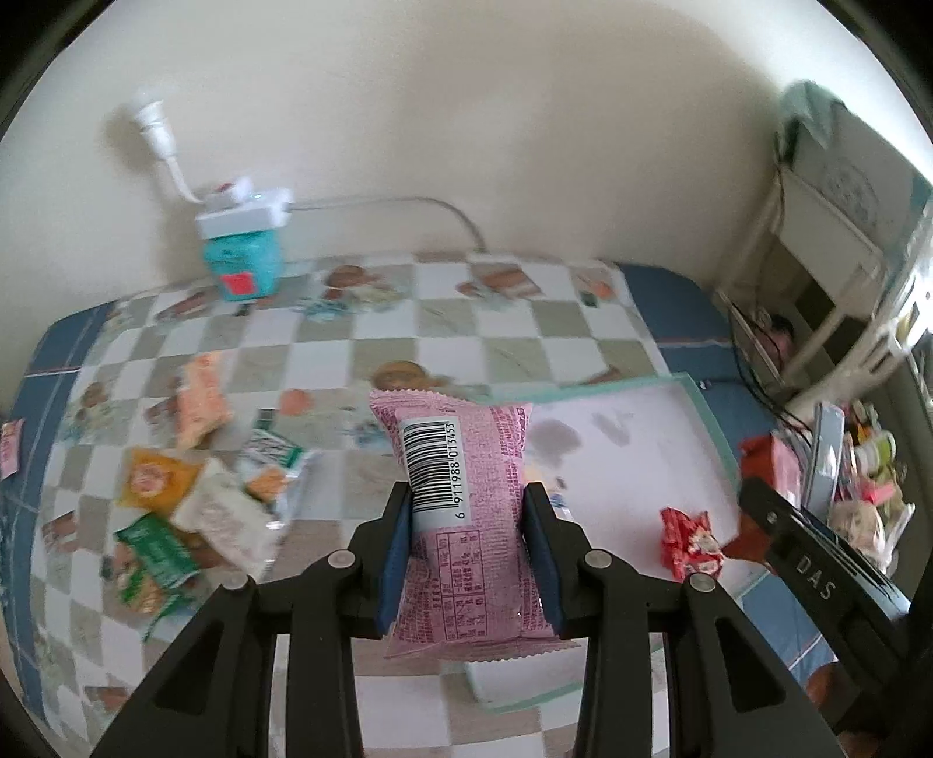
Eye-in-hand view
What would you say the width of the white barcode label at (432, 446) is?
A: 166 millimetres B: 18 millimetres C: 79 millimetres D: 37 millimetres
B
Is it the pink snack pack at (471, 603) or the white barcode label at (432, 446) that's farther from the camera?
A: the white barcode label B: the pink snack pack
A
